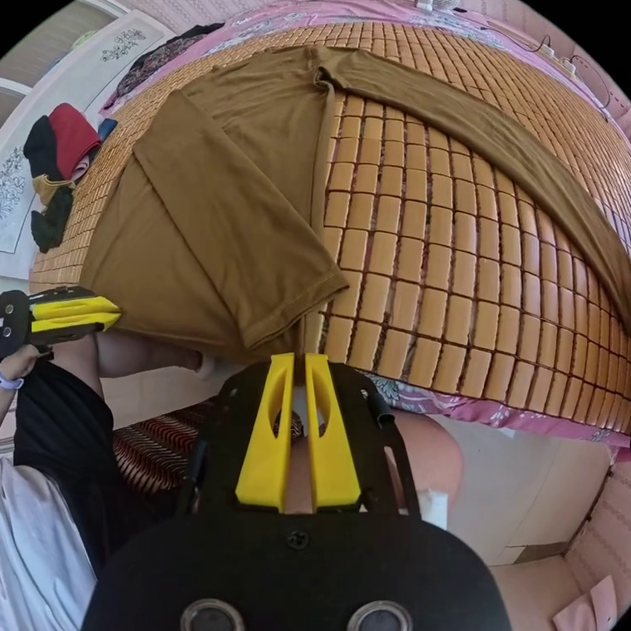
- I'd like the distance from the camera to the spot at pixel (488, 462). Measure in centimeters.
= 52.4
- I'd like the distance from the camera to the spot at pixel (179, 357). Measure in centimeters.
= 55.4
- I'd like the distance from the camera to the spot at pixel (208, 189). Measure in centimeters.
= 23.8
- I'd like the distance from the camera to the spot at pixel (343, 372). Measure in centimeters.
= 10.0
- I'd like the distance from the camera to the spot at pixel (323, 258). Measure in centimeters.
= 19.4
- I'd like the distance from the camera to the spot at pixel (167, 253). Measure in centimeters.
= 24.3
